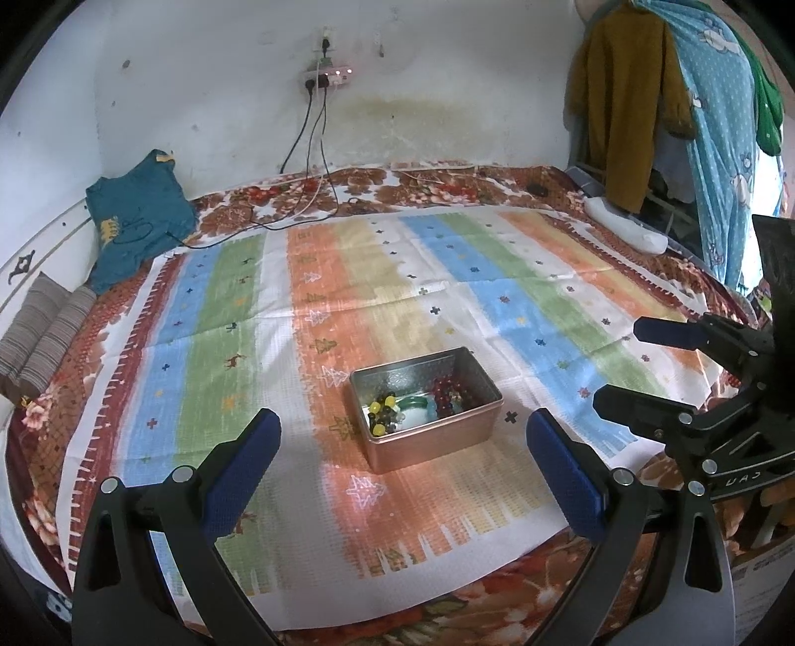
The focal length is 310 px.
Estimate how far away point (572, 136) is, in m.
1.138
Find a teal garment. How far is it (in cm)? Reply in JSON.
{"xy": [150, 225], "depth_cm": 65.5}
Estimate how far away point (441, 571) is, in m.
0.199
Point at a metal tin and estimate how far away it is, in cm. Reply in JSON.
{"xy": [423, 443], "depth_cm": 27.8}
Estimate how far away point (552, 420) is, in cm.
9.6
